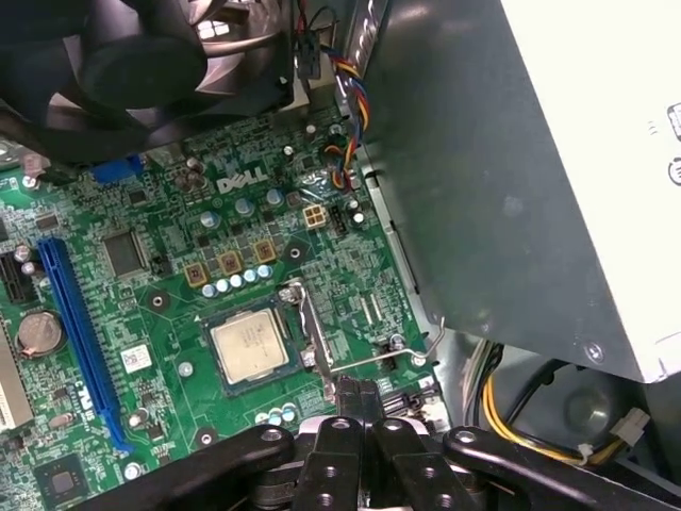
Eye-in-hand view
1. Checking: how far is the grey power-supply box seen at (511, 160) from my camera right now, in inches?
roughly 4.3 in
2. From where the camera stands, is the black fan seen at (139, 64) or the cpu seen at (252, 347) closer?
the black fan
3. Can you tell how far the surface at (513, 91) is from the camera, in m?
roughly 0.100 m
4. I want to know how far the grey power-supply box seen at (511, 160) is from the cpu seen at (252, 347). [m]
roughly 0.154 m
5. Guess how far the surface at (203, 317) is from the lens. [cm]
roughly 21.9 cm
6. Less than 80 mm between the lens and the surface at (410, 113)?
nope
